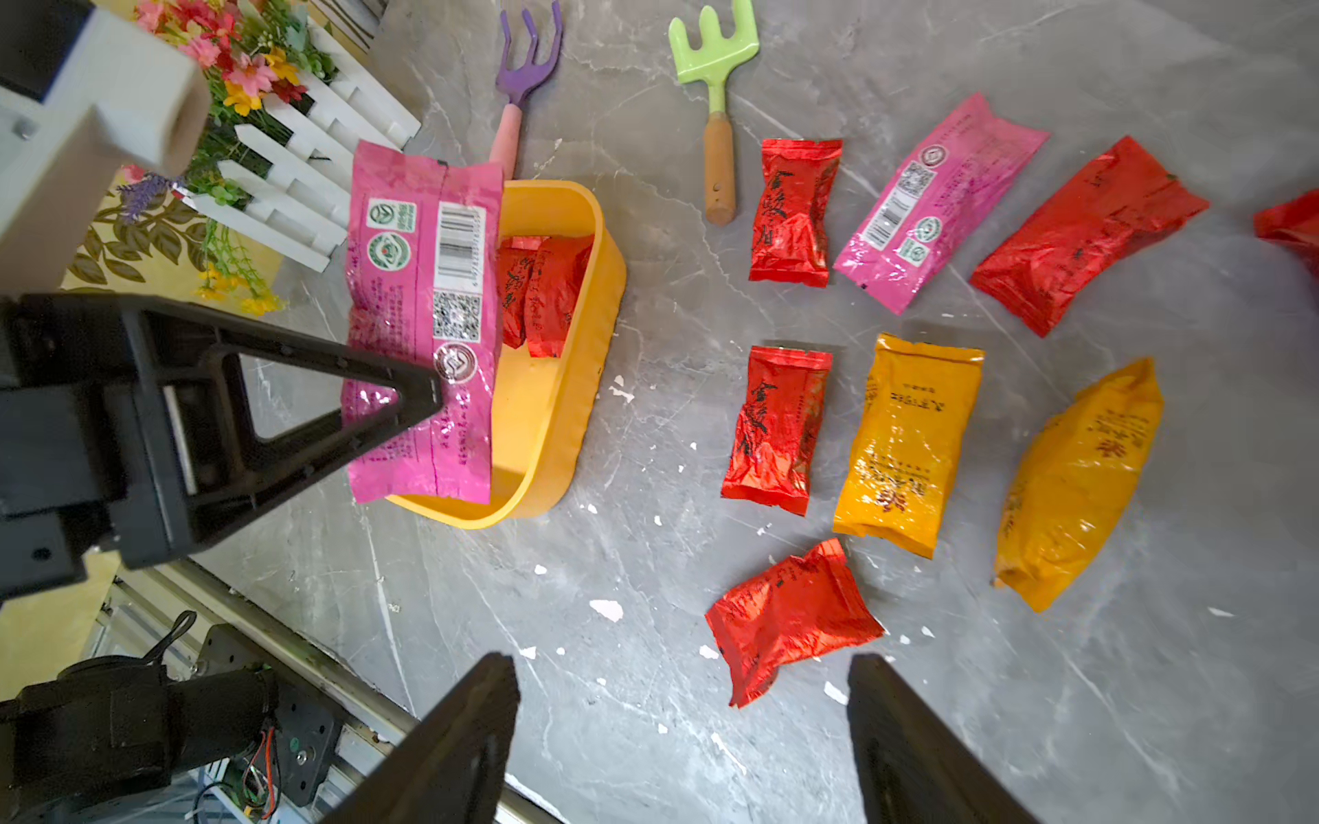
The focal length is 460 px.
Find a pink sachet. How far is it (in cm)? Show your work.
Position in the image: (955, 178)
Edges: (899, 167), (976, 228)
Size in the image = √((976 - 899)² + (228 - 167)²) = 98 px
True size ≈ 6.0 cm
Distance from the camera = focal length · true size / size in the image = 460 · 6.0 / 98 = 28.2 cm
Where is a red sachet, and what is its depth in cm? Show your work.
Position in the image: (1124, 204)
Edges: (1053, 196), (1108, 266)
Size in the image = √((1108 - 1053)² + (266 - 196)²) = 89 px
True size ≈ 4.9 cm
Distance from the camera = focal length · true size / size in the image = 460 · 4.9 / 89 = 25.3 cm
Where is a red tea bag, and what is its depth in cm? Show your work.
Position in the image: (776, 433)
Edges: (763, 504), (796, 350)
Size in the image = √((796 - 763)² + (504 - 350)²) = 157 px
True size ≈ 9.8 cm
Distance from the camera = focal length · true size / size in the image = 460 · 9.8 / 157 = 28.7 cm
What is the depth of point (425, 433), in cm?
18.9
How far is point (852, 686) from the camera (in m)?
0.094
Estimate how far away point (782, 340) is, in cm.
33.1
